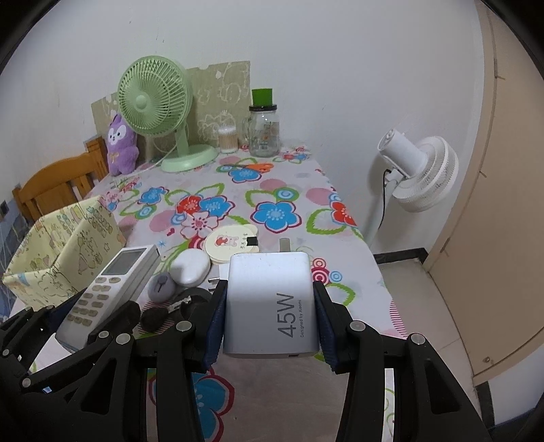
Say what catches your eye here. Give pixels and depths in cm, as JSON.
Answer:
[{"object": "remote", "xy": [109, 292], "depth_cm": 11.1}, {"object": "white oval case", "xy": [189, 267], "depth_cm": 23.6}, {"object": "white floor fan", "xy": [418, 170], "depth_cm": 50.9}]

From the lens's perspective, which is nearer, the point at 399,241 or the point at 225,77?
the point at 225,77

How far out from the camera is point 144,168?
0.551 metres

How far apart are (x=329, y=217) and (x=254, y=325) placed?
269mm

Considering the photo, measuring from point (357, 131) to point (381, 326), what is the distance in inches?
25.90

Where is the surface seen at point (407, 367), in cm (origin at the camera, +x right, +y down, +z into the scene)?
(4.9, 4.8, 5.1)

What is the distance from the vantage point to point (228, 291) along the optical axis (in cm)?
10.2

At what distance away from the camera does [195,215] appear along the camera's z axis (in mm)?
343

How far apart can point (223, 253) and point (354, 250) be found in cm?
17.5

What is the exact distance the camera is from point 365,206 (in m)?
0.834

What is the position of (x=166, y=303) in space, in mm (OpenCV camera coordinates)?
(-122, 83, 214)

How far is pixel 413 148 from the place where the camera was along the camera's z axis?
490mm

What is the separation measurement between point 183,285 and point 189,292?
0.012m

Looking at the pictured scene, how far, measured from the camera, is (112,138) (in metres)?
0.476

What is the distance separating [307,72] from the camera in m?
0.493

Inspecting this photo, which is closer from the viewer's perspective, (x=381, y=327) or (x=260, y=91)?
(x=381, y=327)

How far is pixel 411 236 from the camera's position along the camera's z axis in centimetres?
101.5

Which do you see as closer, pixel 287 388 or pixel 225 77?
pixel 287 388
